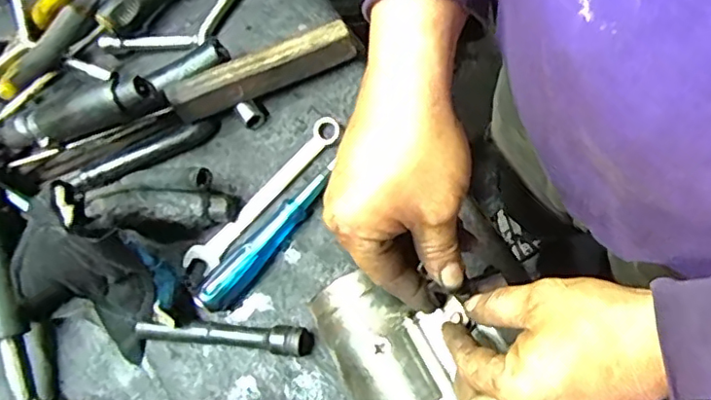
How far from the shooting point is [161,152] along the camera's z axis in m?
0.527

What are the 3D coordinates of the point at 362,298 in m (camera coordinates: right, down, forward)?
(0.007, 0.068, 0.406)

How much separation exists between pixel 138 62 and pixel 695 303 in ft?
1.607

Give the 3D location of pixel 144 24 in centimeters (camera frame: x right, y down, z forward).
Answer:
(-17.3, -14.8, 56.4)

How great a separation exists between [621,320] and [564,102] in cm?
11.2

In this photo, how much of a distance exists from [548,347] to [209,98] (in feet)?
1.112

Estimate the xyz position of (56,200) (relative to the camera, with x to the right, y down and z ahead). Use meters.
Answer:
(-0.182, 0.002, 0.417)

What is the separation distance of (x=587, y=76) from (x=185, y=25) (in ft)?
1.347

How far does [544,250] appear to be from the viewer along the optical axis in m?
1.191

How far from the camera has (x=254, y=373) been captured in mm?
477

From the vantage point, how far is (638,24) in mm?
222

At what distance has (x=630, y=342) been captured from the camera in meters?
0.265

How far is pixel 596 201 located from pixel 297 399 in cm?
28.2

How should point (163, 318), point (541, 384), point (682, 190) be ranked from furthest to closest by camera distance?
point (163, 318) > point (541, 384) > point (682, 190)

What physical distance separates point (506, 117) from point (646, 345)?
34.4cm

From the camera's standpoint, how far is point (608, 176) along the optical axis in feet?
0.941

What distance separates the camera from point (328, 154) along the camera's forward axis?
51.3 cm

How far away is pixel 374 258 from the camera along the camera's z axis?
13.04 inches

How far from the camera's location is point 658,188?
0.261m

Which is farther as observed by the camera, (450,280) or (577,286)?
(450,280)

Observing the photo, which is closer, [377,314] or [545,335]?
[545,335]

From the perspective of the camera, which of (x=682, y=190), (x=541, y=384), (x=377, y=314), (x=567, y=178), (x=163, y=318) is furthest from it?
(x=163, y=318)

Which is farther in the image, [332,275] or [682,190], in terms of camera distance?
[332,275]
